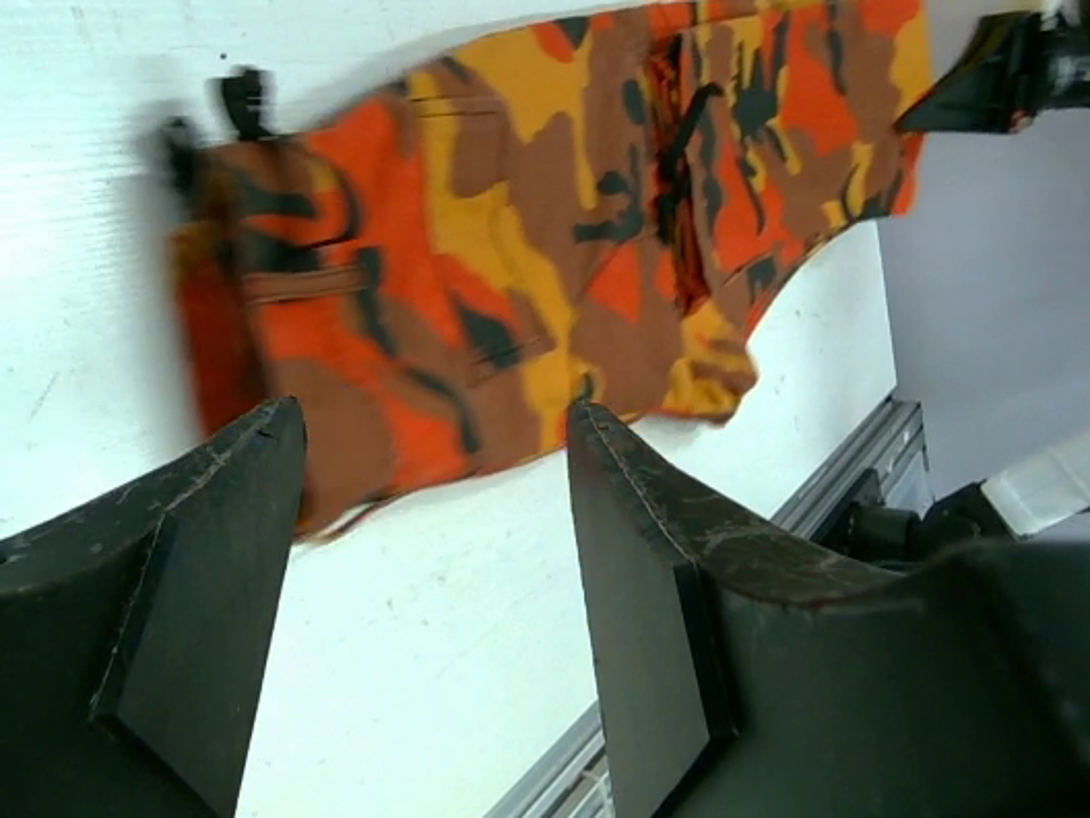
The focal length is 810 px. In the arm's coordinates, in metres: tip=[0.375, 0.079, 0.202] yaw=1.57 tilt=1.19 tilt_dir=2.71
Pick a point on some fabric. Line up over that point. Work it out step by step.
Fabric: pixel (570, 209)
Going straight down, the gripper lands at: (57, 421)
Gap right in the image ≈ 0.269 m
Gap up in the image ≈ 0.124 m
Image right, in the arm's axes = (cos(yaw), sin(yaw)) = (cos(1.57), sin(1.57)) = (0.001, 1.000)
Image up, in the arm's axes = (-sin(yaw), cos(yaw)) = (-1.000, 0.001)
Move = gap right × image right + gap up × image up = 0.269 × (0.001, 1.000) + 0.124 × (-1.000, 0.001) = (-0.124, 0.269) m
Target = tip + move = (0.375, 0.079) + (-0.124, 0.269) = (0.251, 0.348) m
Distance to move = √((-0.124)² + 0.269²) = 0.296 m
Lined up before moving (within 0.02 m)? 0.296 ≥ 0.02, so no
